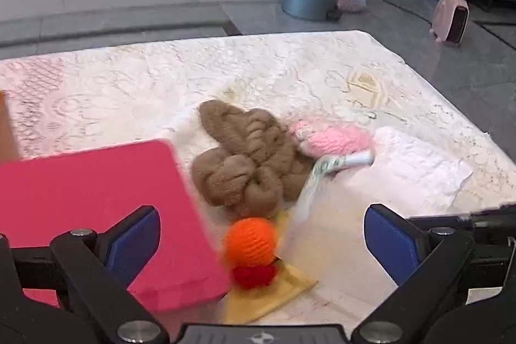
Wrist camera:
With the camera turning rightward, would whatever is at the centre of the current view leave the shot earlier or later than the red box lid? -> later
In a horizontally flipped copy of this photo, is the red box lid to the left or right of the orange ball? -> right
To bring the camera into contact with one of the orange ball or the red box lid, which needs less travel? -> the red box lid
